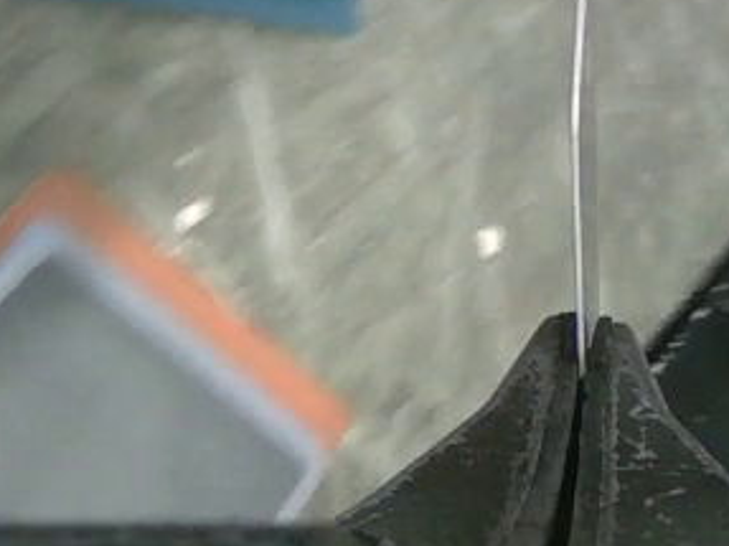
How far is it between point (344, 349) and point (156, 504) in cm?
7.5

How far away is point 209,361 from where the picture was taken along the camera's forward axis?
295mm

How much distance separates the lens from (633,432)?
3.86 inches

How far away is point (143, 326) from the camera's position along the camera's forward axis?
285 millimetres

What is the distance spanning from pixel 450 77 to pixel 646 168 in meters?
0.10

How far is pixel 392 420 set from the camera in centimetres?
34.1

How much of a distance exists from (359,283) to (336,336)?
0.02 m

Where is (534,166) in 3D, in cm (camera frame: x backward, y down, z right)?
(-39.1, -3.8, 6.1)

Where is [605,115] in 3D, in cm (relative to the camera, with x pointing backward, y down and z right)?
(-41.8, -6.1, 9.3)

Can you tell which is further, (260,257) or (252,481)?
(260,257)

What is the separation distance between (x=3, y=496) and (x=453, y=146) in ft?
0.57

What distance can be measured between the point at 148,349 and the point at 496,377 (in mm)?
125

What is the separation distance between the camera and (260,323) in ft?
1.05

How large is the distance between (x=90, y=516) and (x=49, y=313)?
1.86 inches

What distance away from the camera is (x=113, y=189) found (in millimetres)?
300

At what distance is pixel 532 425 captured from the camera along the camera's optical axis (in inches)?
4.03

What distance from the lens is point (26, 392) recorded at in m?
0.27

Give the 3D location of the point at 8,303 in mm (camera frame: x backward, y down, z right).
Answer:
(-273, 6, -77)

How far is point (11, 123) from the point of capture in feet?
0.95
